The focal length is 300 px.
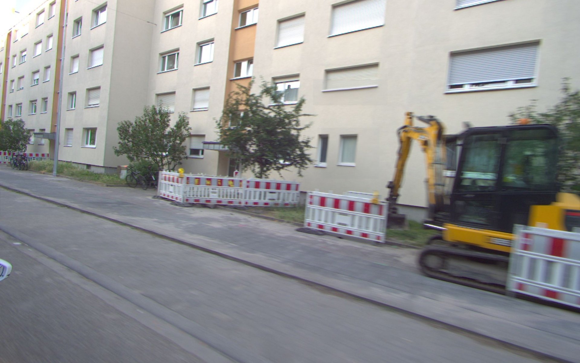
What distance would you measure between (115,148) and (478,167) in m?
21.7

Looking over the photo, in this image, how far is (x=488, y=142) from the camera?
4.87 meters

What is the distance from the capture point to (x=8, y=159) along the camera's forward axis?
23592 millimetres

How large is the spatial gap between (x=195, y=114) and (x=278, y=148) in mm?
10074

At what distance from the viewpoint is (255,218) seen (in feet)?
31.6

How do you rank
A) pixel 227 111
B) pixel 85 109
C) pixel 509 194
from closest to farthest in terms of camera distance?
pixel 509 194 → pixel 227 111 → pixel 85 109

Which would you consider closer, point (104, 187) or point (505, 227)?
point (505, 227)

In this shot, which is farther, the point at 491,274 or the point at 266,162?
the point at 266,162

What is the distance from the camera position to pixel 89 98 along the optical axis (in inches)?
864

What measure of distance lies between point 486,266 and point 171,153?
15.9 metres

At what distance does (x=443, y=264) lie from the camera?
521cm

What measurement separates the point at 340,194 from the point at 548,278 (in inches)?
328

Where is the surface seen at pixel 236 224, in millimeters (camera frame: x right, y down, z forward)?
(-1531, 932, 8374)

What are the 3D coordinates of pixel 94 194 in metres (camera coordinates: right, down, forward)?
(-7.66, 0.20, 11.62)

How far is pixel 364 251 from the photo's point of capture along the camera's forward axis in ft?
21.8

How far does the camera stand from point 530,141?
458cm

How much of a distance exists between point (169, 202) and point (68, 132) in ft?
63.2

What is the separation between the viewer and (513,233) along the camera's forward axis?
484 centimetres

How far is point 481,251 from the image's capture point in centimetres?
515

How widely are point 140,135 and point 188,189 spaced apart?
5941 millimetres

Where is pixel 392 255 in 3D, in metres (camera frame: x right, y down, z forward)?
(2.20, 1.39, 6.49)

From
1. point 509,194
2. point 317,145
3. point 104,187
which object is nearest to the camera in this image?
point 509,194

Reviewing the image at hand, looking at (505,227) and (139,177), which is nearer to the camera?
(505,227)
